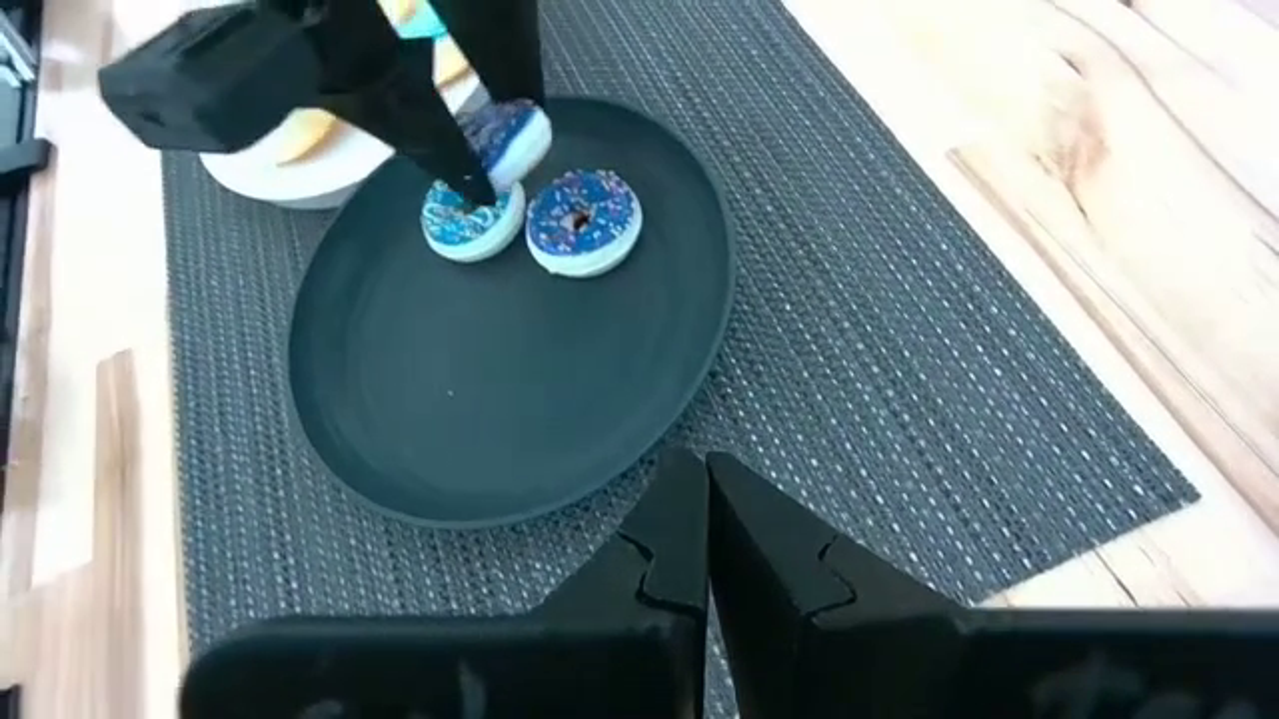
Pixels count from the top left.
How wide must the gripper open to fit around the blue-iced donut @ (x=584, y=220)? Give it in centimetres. Approximately 5cm.
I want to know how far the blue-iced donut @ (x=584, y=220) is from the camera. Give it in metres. Approximately 0.28m.
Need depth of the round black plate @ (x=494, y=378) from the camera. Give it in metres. Approximately 0.27m.
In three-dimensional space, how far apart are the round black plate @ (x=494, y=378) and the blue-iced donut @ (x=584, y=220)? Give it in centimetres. Approximately 8cm.
